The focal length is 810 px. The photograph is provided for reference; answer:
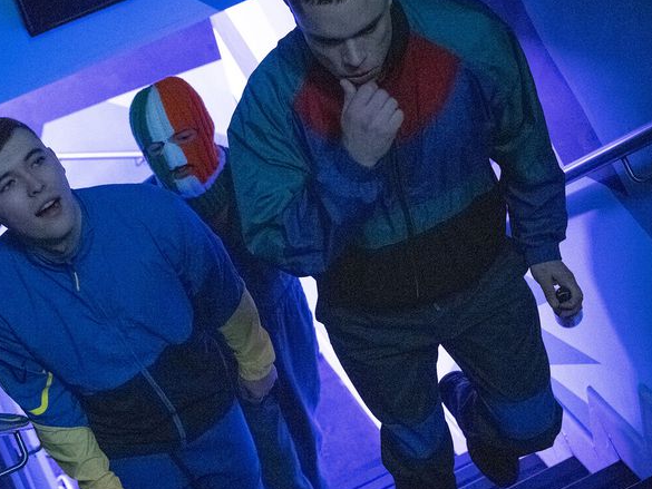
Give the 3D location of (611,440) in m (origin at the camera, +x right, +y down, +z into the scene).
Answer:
(1.00, 0.69, 2.86)

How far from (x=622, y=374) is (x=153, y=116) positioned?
1778mm

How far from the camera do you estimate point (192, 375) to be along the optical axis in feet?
7.33

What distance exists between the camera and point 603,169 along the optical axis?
7.33ft

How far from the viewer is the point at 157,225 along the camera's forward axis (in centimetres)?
210

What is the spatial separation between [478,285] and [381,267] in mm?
266

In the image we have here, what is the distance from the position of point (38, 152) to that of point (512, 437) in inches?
59.3

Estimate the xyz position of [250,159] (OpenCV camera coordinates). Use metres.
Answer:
(-0.17, -0.19, 1.80)

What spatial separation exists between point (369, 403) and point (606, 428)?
1085mm

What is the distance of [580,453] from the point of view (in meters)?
3.15

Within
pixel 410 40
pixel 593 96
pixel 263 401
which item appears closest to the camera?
pixel 410 40

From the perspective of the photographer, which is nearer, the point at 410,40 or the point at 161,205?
the point at 410,40

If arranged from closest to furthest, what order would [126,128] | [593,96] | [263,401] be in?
1. [593,96]
2. [263,401]
3. [126,128]

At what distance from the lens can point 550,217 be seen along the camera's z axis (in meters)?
1.99

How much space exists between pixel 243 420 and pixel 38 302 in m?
0.75

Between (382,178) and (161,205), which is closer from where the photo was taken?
(382,178)

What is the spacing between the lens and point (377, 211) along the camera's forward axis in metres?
1.91

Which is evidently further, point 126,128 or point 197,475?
point 126,128

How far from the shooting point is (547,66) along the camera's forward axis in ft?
7.38

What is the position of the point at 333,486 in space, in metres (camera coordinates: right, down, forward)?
(0.04, 1.28, 4.22)

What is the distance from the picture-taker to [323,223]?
1822 millimetres

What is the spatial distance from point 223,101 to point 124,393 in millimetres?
1942

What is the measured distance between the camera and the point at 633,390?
262cm
